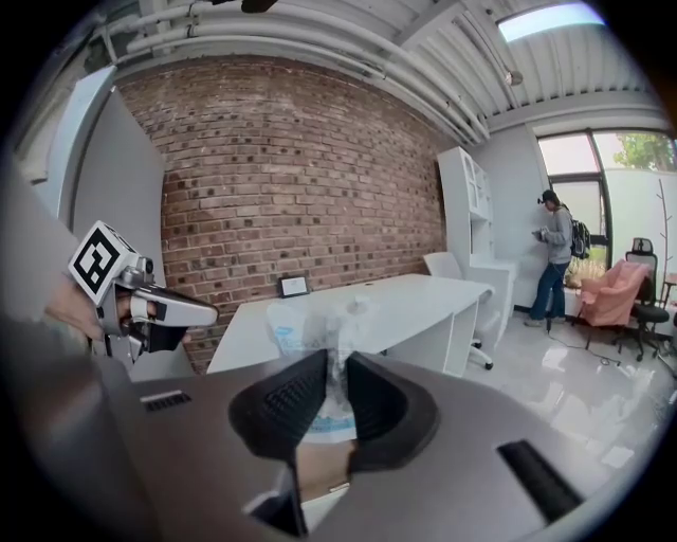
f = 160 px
The scene depth at the spot at pixel <396, 159> is 111.8 cm.
The scene depth at the spot at pixel <425, 242> is 136.4 cm.
The scene depth at the spot at pixel <401, 273> is 124.2 cm.
The scene depth at the spot at pixel <456, 175> is 119.0 cm.
The scene depth at the spot at pixel <478, 240> is 160.7 cm.
The scene depth at the spot at pixel <384, 205> is 109.9 cm.
From the viewpoint of this photo, the spot at pixel <293, 192> is 80.5 cm away.
